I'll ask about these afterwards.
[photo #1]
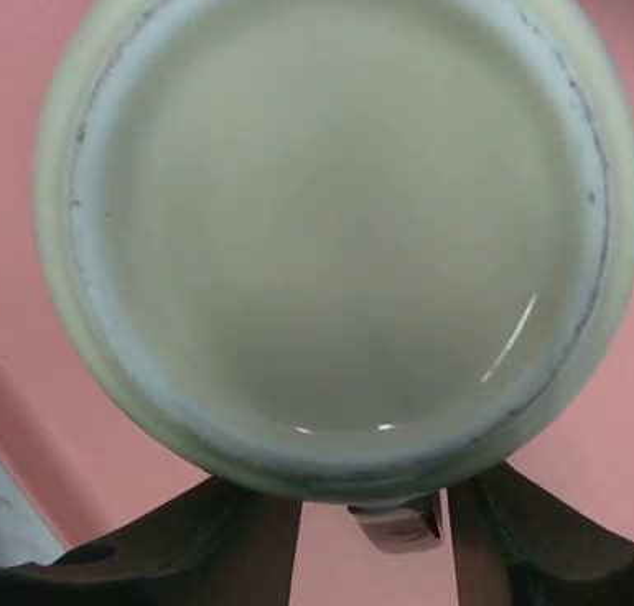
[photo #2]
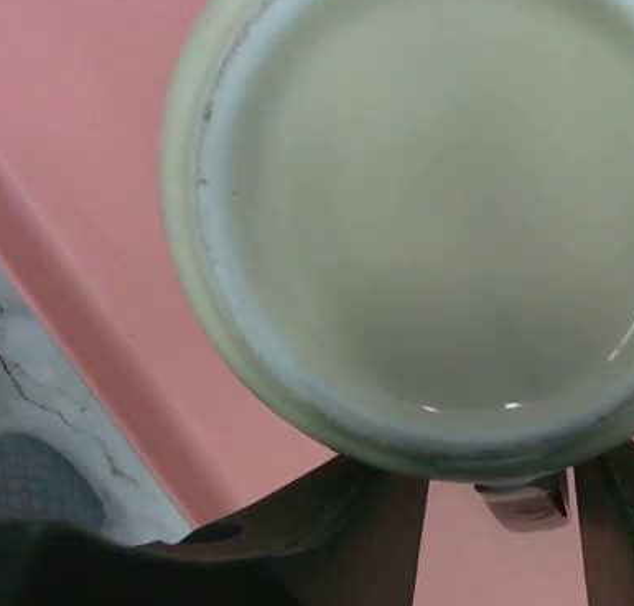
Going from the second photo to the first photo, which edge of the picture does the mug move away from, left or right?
Right.

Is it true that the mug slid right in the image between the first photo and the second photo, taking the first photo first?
Yes.

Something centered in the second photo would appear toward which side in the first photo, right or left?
Left.

